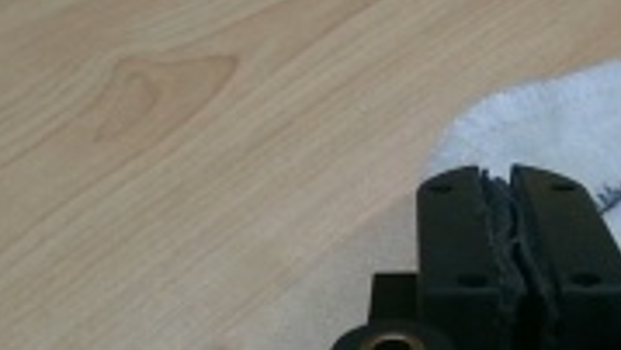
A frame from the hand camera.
### When you look at this photo, can you tell me which of the two, the point at (501, 185) or the point at (189, 240), is positioned farther away from the camera that took it?
(a) the point at (501, 185)
(b) the point at (189, 240)
(b) the point at (189, 240)

### Between the point at (567, 209) and the point at (241, 330), what's closest to the camera?
(a) the point at (241, 330)
(b) the point at (567, 209)
(b) the point at (567, 209)

### Work out how far the point at (293, 88) is from the camera's viewpoint.
(a) 35.6cm
(b) 5.0cm
(c) 9.7cm
(d) 18.5cm
(d) 18.5cm

